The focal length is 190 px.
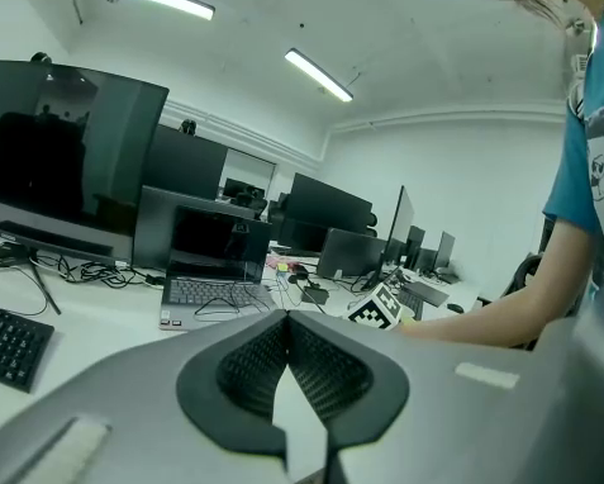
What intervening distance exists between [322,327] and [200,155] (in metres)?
0.733

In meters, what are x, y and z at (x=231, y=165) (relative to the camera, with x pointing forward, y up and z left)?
(3.136, 1.382, 1.278)

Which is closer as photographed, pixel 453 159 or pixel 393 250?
pixel 393 250

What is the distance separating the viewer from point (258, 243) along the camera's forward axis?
0.621 meters

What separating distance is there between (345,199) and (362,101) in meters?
2.966

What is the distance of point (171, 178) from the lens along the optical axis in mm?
566

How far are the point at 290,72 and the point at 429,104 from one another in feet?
7.527

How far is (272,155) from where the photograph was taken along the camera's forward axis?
3314mm

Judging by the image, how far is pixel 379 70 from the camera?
2.023m

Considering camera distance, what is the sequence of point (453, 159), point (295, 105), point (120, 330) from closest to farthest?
1. point (120, 330)
2. point (453, 159)
3. point (295, 105)

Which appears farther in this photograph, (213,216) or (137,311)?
(213,216)

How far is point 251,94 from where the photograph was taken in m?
2.530

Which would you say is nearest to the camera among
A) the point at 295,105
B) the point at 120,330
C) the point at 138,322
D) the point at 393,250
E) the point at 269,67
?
the point at 120,330

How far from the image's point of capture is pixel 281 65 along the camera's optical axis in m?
2.280

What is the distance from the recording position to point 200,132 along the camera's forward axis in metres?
2.501

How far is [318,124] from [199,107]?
2.305 metres

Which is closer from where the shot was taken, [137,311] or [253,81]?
[137,311]

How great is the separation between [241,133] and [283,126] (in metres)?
0.798

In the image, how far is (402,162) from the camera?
2.669m

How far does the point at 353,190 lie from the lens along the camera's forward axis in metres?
3.300

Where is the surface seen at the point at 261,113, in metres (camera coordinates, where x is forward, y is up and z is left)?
(2.758, 2.173, 0.660)

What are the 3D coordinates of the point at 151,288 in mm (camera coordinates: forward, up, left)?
(410, -130, 385)

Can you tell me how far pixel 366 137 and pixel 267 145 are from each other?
1825mm
